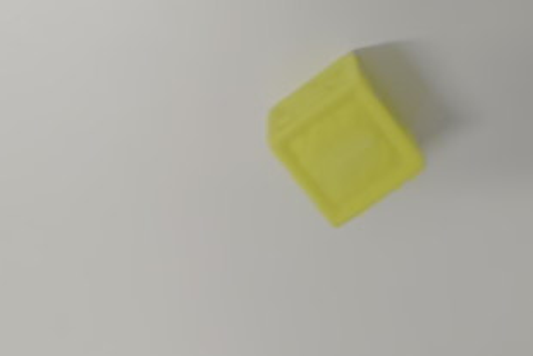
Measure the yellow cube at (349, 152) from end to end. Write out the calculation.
Actual span ≈ 6.7 cm
Edges: (303, 86), (381, 198)
Apparent span = √((381 - 303)² + (198 - 86)²) = 136 px
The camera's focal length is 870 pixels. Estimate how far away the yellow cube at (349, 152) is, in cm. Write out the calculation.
Depth = focal length × actual span / apparent span = 870 × 6.7 / 136 = 42.9 cm
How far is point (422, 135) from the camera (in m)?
0.449
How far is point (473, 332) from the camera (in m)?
0.477
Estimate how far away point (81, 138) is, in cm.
45.5
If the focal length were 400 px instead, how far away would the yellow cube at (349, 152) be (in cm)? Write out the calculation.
Depth = focal length × actual span / apparent span = 400 × 6.7 / 136 = 19.7 cm
